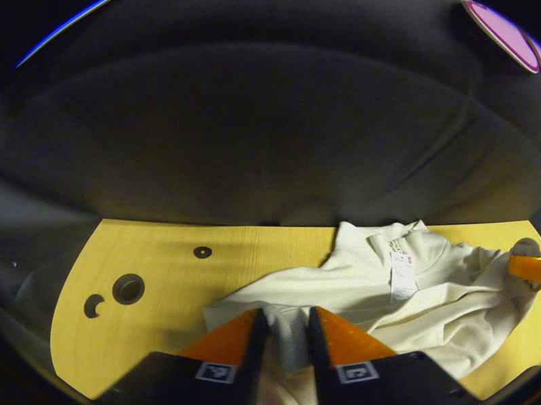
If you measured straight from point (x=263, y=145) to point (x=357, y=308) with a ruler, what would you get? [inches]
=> 8.3in
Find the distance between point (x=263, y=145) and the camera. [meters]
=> 0.168m
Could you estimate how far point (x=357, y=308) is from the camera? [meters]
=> 0.198m
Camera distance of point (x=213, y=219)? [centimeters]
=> 28.0cm
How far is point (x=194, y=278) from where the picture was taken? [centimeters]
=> 24.9cm
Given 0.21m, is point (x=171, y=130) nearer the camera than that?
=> yes
